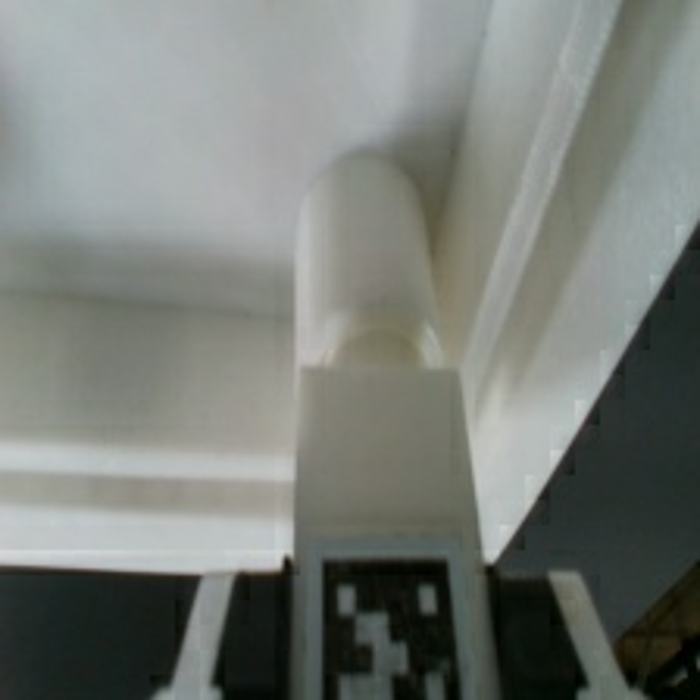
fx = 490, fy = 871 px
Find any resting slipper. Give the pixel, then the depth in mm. I can't see the resting slipper here.
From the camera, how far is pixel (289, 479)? 133mm
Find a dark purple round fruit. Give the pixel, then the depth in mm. I can't find the dark purple round fruit in this picture.
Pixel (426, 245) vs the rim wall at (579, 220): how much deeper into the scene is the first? 27mm
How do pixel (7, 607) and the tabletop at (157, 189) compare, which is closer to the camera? The tabletop at (157, 189)
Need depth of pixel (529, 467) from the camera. 126mm
